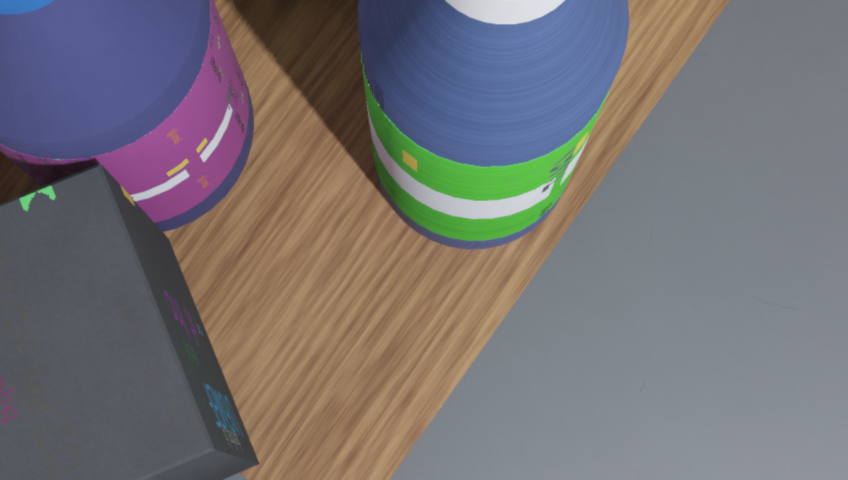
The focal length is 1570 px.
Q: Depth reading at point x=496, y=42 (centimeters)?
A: 28.9 cm.
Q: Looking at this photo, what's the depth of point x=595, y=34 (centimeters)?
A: 30.4 cm.
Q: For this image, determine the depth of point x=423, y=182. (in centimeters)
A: 36.8 cm.
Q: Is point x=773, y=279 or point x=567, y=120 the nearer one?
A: Point x=567, y=120.
